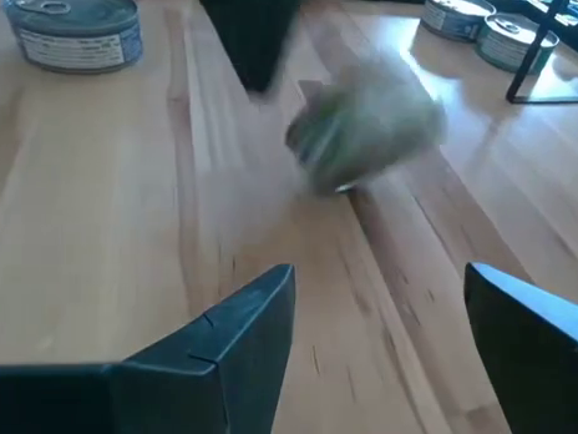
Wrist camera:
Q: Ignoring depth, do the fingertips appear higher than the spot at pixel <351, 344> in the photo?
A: yes
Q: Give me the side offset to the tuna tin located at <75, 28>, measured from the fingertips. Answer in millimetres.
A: left by 199
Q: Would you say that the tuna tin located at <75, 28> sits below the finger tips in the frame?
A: no
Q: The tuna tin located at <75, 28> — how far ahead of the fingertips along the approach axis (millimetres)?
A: 207
